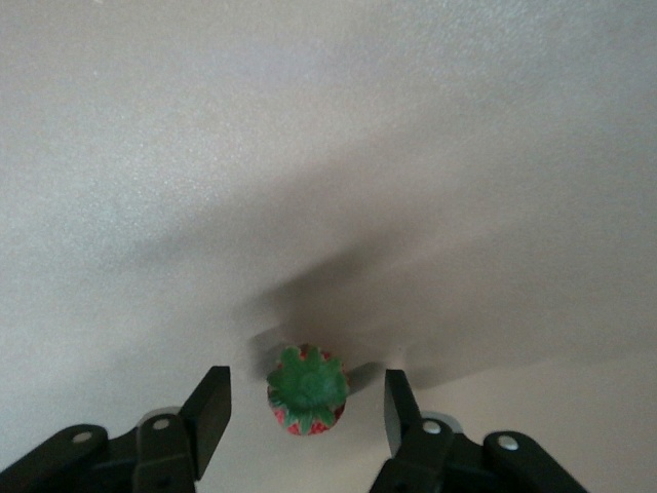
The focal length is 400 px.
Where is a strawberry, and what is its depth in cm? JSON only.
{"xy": [309, 385], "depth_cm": 14.0}
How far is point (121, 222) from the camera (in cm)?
14.9
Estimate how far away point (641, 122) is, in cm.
12.2
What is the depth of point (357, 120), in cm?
12.9
